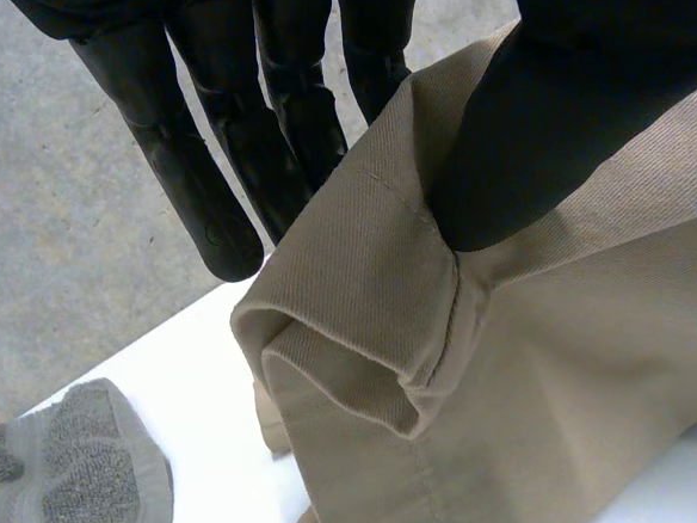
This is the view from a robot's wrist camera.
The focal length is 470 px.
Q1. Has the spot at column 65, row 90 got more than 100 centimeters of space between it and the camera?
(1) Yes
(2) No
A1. 2

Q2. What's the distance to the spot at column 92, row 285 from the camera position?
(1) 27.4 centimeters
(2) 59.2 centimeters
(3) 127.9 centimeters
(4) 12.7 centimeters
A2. 2

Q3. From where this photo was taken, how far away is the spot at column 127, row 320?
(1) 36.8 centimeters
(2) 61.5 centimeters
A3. 2

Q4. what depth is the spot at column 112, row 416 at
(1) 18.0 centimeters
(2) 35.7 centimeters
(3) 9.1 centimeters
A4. 2

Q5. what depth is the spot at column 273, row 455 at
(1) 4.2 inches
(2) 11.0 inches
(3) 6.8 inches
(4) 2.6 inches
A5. 2

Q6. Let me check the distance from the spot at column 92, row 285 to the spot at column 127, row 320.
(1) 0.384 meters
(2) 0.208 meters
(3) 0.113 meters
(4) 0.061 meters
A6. 4

